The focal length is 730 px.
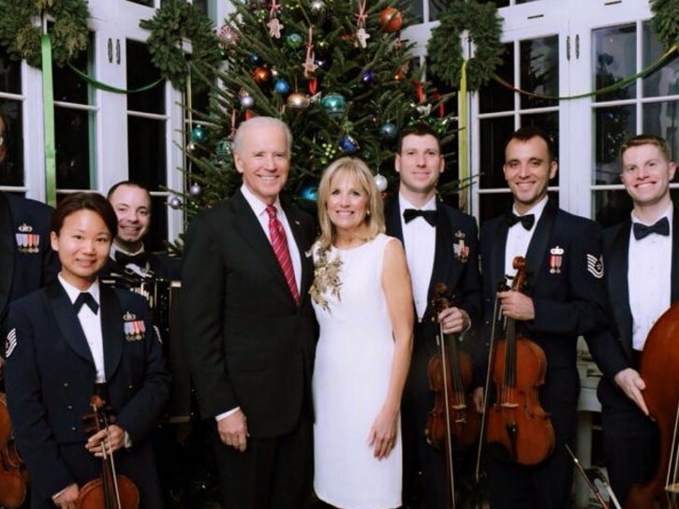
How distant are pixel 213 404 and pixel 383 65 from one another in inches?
68.2

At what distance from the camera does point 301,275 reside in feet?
7.61

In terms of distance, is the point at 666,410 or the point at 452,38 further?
the point at 452,38

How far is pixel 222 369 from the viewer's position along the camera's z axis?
2190 mm

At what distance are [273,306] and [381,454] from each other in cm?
55

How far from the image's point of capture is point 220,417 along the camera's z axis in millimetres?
2188

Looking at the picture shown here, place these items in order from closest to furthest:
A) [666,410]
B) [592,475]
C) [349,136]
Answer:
[666,410] < [349,136] < [592,475]

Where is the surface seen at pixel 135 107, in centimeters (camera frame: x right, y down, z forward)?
(-107, -77, 385)

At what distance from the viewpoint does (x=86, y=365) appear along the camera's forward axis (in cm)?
199

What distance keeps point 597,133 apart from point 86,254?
2715mm

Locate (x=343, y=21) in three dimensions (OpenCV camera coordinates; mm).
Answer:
(17, -1005, 3153)

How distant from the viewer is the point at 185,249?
2.24 metres

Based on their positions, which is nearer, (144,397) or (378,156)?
(144,397)

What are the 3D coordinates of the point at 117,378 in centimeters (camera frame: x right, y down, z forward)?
(-62, 35, 204)

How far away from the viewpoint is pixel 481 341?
2505 millimetres

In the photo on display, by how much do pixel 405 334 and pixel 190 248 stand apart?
2.31ft

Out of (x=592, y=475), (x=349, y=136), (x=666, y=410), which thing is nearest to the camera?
(x=666, y=410)

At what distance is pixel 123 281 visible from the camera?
101 inches

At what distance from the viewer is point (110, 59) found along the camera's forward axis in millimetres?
3668

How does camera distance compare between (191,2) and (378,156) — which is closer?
(378,156)

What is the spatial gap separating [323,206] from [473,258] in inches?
26.3

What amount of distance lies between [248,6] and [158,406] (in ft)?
6.59

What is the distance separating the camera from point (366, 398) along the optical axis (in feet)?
7.14
